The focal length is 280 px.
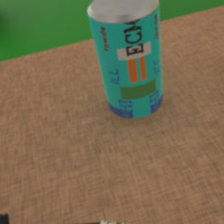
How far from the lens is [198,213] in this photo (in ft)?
0.744

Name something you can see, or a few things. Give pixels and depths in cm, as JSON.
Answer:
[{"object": "can", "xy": [128, 50], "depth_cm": 25.4}]

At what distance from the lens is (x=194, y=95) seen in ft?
1.090

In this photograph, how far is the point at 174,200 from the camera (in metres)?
0.239

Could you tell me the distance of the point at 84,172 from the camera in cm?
27.6

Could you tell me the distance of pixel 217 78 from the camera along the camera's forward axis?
1.143 ft

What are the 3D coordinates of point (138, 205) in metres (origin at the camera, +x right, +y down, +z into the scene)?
(0.023, 0.081, 0.241)

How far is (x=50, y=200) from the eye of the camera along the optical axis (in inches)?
10.24

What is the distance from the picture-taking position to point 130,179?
10.29 inches

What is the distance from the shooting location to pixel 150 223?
8.97 inches
